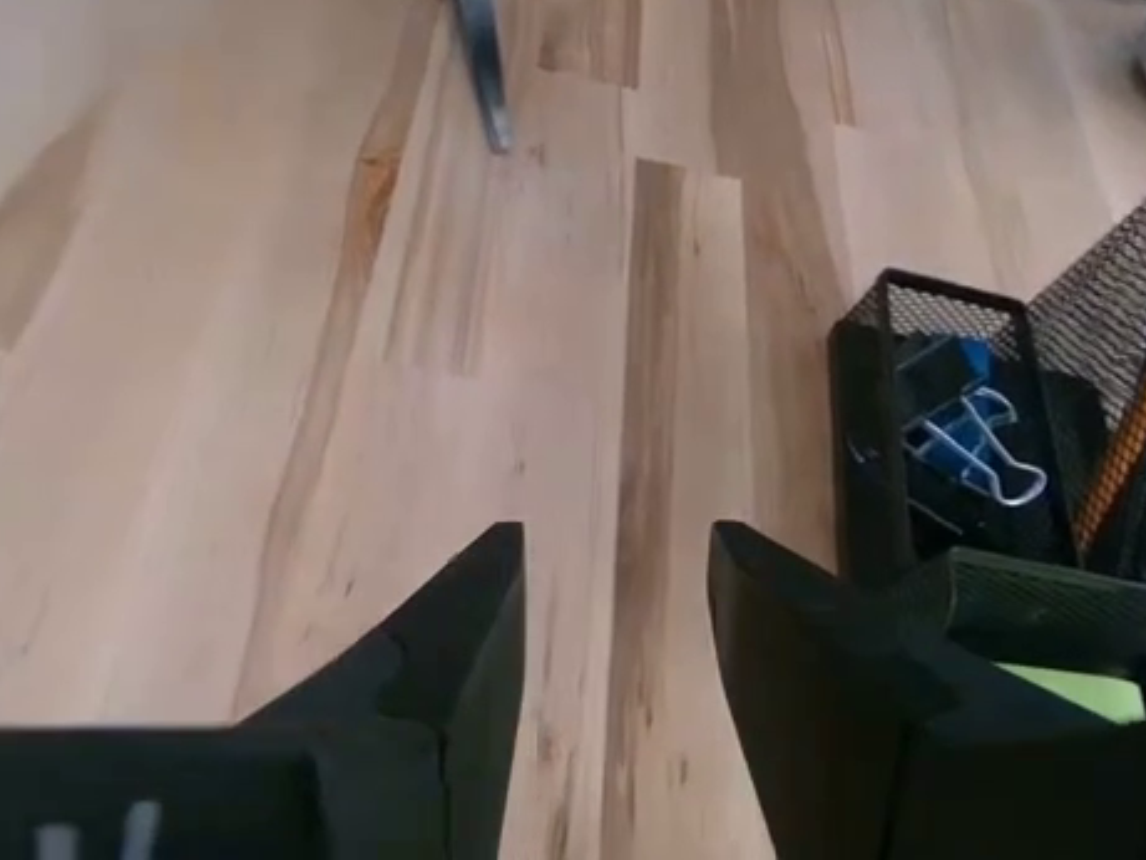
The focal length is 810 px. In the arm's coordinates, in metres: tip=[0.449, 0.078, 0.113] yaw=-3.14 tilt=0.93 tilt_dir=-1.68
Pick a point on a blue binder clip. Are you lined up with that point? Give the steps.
Blue binder clip: at (978, 446)
Going straight down, the gripper lands at: (528, 726)
Offset right in the image ≈ 0.132 m
Offset up in the image ≈ 0.080 m
Image right, in the arm's axes = (cos(yaw), sin(yaw)) = (cos(-3.14), sin(-3.14)) = (-1.000, -0.002)
Image up, in the arm's axes = (-sin(yaw), cos(yaw)) = (0.002, -1.000)
Move = offset right * image right + offset up * image up = 0.132 * (-1.000, -0.002) + 0.080 * (0.002, -1.000) = (-0.132, -0.080) m
New position = tip + move = (0.449, 0.078) + (-0.132, -0.080) = (0.317, -0.002) m
Length of the move = sqrt((-0.132)^2 + (-0.080)^2) = 0.154 m
Lined up (within 0.02 m)? 0.154 >= 0.02, so no
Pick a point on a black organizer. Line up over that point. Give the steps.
Black organizer: at (1060, 490)
Going straight down, the gripper lands at: (528, 726)
Offset right in the image ≈ 0.151 m
Offset up in the image ≈ 0.065 m
Image right, in the arm's axes = (cos(yaw), sin(yaw)) = (cos(-3.14), sin(-3.14)) = (-1.000, -0.002)
Image up, in the arm's axes = (-sin(yaw), cos(yaw)) = (0.002, -1.000)
Move = offset right * image right + offset up * image up = 0.151 * (-1.000, -0.002) + 0.065 * (0.002, -1.000) = (-0.151, -0.065) m
New position = tip + move = (0.449, 0.078) + (-0.151, -0.065) = (0.298, 0.013) m
Length of the move = sqrt((-0.151)^2 + (-0.065)^2) = 0.164 m
Lined up before moving (within 0.02 m)? 0.164 >= 0.02, so no
